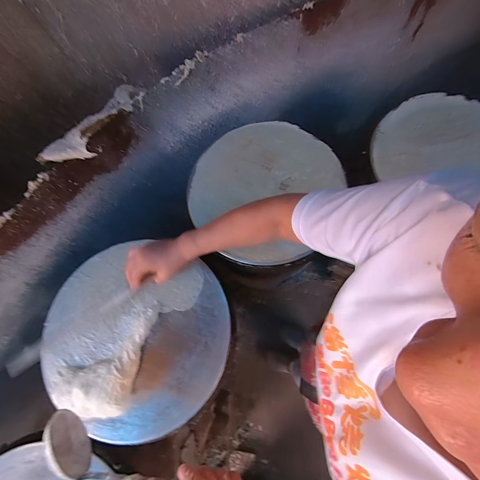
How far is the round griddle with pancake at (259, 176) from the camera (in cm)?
58.1
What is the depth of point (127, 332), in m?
0.46
